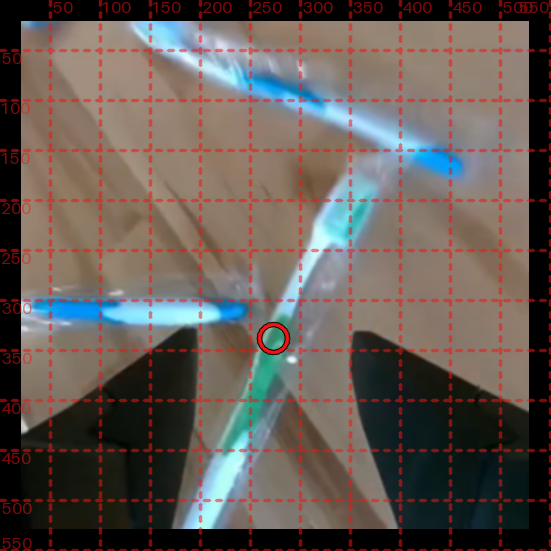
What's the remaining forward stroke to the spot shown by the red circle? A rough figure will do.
Looks like 78mm.
